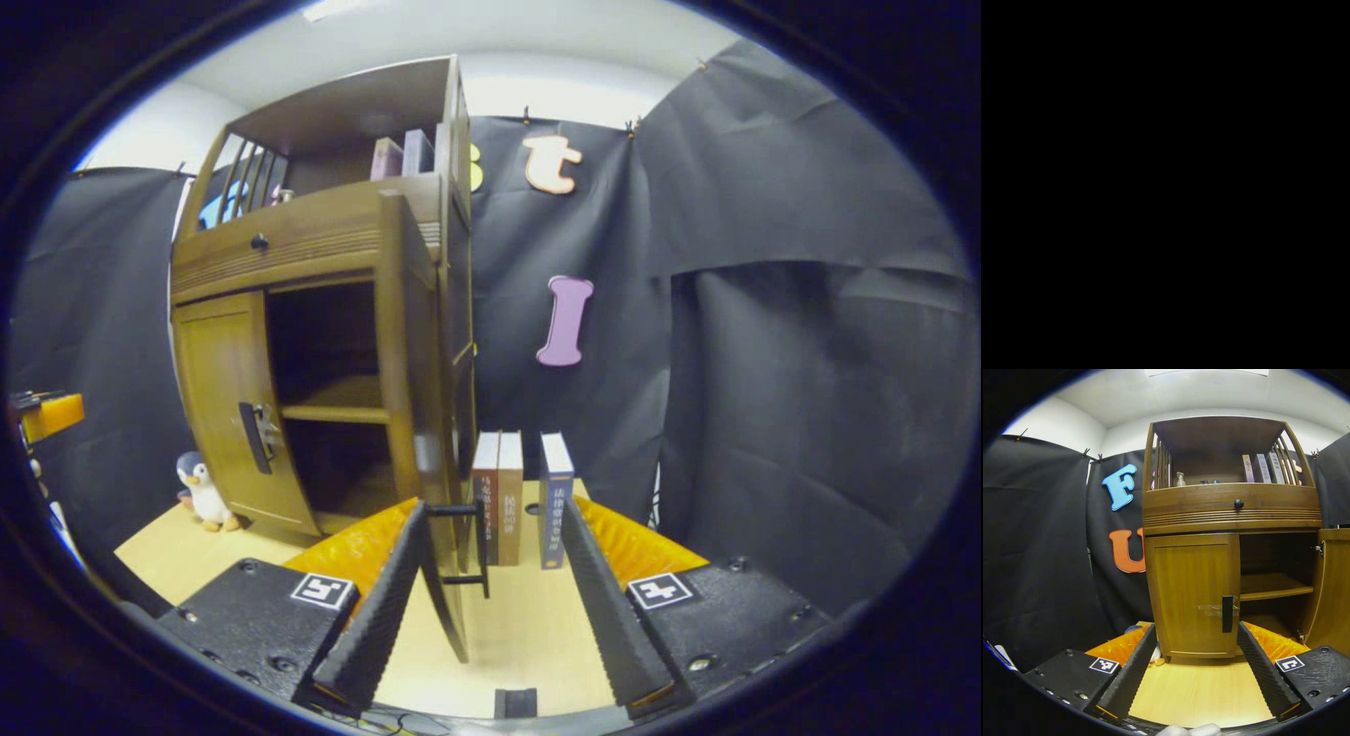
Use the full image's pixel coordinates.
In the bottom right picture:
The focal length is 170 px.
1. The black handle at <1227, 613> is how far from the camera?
40.2 cm
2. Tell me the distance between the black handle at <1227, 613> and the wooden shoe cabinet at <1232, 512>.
31.5 cm
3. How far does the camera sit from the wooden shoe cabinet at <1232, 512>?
38.4 cm
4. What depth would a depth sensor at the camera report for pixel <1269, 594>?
37.3 cm
